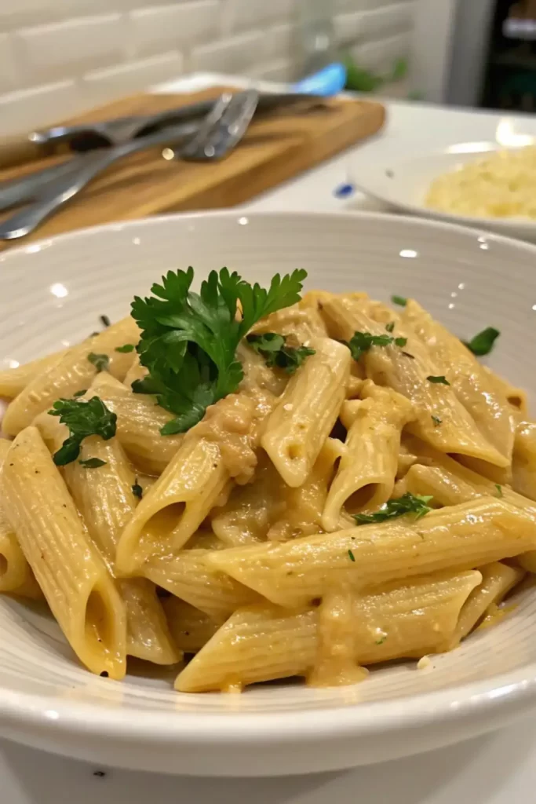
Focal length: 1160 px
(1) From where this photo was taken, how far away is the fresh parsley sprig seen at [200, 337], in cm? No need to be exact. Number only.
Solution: 21
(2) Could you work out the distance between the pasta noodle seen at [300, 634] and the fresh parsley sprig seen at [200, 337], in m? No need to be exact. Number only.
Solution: 0.06
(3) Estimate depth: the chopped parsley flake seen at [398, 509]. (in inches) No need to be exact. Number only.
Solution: 8
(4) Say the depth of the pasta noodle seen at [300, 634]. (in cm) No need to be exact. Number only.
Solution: 19
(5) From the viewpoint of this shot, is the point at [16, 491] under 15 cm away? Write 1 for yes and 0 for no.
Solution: 0
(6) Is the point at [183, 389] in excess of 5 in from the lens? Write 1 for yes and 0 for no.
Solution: 1
